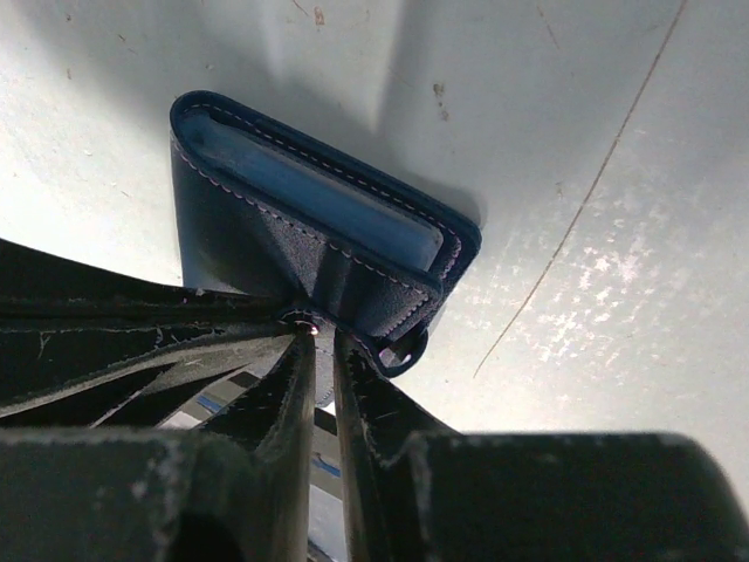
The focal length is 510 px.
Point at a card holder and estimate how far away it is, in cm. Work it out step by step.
Pixel: (306, 231)
Edge pixels: (173, 175), (441, 303)
Apparent size = √((441 − 173)² + (303 − 175)²) = 297 px
Real size ≈ 7.3 cm
Depth = focal length × real size ÷ apparent size = 510 × 7.3 ÷ 297 = 12.5 cm
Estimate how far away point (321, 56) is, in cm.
9.6
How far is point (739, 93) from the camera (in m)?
0.07
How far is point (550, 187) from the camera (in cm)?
9.4
